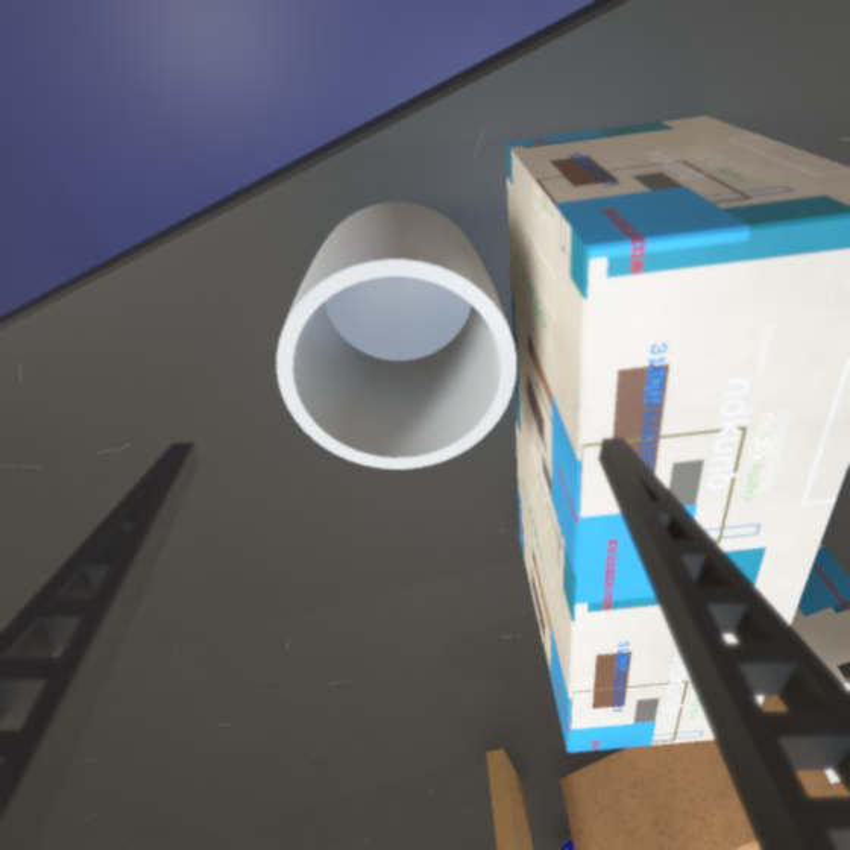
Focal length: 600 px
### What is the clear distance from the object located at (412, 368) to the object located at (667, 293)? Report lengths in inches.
0.4

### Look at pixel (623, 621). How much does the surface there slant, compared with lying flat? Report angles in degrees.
0

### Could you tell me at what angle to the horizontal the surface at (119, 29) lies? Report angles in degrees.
0

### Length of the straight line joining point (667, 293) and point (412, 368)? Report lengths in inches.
5.6

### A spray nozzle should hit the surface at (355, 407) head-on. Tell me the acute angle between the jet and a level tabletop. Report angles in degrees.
1

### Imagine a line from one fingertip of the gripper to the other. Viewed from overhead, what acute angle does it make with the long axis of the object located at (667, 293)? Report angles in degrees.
83

